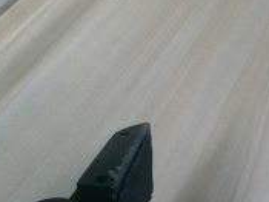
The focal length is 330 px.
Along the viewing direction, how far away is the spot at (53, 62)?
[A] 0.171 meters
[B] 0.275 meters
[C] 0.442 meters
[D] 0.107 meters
[A]
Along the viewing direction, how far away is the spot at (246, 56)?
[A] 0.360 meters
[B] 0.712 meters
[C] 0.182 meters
[C]
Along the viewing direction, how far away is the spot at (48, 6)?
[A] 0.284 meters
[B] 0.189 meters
[B]
